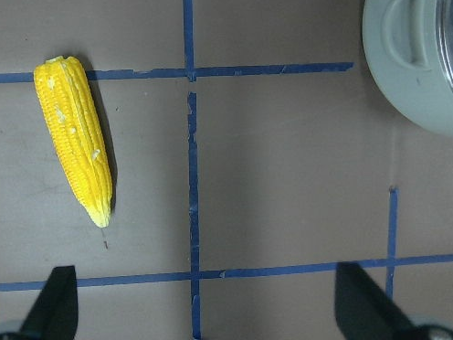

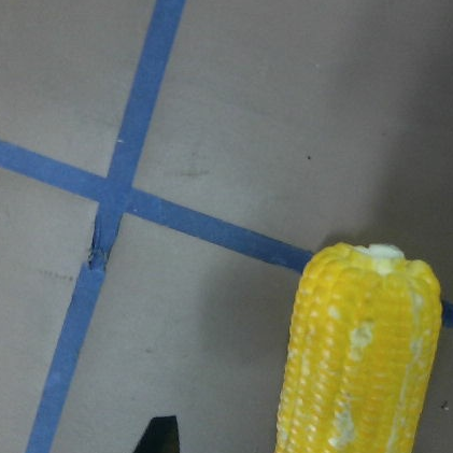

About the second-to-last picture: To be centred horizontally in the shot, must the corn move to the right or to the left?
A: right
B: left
A: right
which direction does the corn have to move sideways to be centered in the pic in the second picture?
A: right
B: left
B: left
